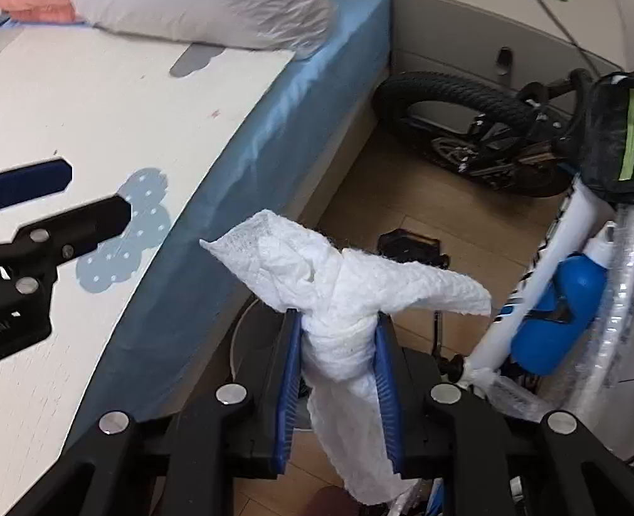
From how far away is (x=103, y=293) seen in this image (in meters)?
0.370

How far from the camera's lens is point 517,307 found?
1.462 ft

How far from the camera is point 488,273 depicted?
81.7 centimetres

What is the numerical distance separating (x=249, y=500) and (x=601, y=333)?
29.52 inches

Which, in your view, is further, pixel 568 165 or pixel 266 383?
pixel 568 165

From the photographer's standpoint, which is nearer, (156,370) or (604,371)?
(604,371)

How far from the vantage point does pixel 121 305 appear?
0.360 metres

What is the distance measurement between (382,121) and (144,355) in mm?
674

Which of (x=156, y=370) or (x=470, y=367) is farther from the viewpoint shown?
(x=470, y=367)

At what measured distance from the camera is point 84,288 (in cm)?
37.6

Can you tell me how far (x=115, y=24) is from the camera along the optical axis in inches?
19.61

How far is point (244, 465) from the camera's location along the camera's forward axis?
0.067 metres

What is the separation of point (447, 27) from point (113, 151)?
577 mm

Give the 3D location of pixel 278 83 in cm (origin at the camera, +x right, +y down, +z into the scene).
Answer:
(-5.1, -22.0, 45.3)

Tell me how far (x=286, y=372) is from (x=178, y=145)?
0.407m

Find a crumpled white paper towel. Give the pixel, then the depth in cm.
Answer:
(343, 299), 11.4 cm

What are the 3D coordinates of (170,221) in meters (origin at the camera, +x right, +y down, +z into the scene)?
(-0.156, -0.037, 0.388)

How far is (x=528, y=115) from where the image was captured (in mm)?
483
